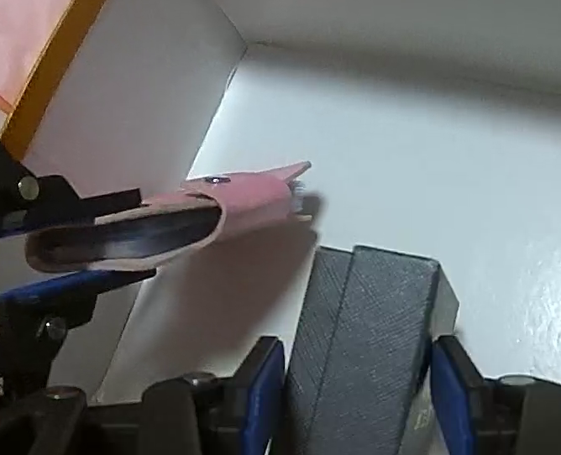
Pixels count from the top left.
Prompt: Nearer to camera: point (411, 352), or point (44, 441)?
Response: Point (44, 441)

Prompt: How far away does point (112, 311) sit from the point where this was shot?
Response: About 26.9 cm

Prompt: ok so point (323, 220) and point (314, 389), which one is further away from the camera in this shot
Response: Point (323, 220)

